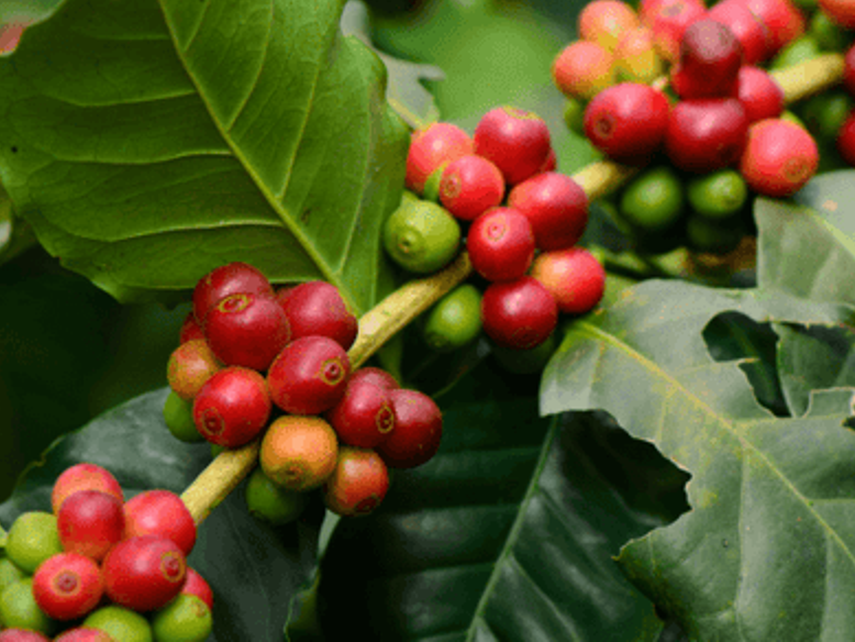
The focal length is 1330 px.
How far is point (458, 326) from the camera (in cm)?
24.4
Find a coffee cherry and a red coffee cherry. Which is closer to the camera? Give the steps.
Coffee cherry: at (143, 572), depth ≈ 19.4 cm
Red coffee cherry: at (627, 122), depth ≈ 25.7 cm
Compare the depths: 19.4 < 25.7
Answer: coffee cherry
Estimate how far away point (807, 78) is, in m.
0.287
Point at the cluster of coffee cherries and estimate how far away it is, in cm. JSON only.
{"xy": [293, 394], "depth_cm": 21.1}
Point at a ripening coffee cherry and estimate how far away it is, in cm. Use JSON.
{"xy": [247, 330], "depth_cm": 21.2}
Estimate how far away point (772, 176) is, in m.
0.267
